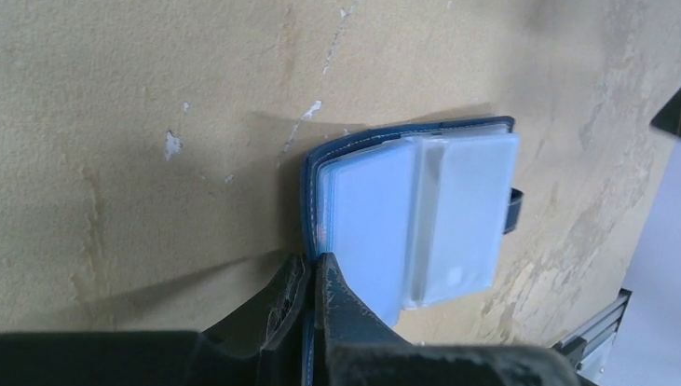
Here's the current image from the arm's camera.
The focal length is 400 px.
1. Is the gap between the camera and point [166, 100] smaller than 7 centimetres?
No.
2. Work out how far point [166, 100] is from point [335, 6].
About 7.0 centimetres.
3. What's the camera depth reading for point [311, 25]?
14.0 centimetres from the camera.
4. How far off is point [458, 213] from point [149, 288]?
My estimate is 14.8 centimetres.
5. How far off is point [158, 56] from point [15, 18]?
approx 3.2 centimetres
6. From the camera, how far is point [335, 6]?
Roughly 14.5 centimetres from the viewpoint.
7. How far away does point [158, 56] sit from the point where this was shot?
I'd say 11.2 centimetres.
8. Camera-to-point [149, 288] range?
About 13.0 centimetres.
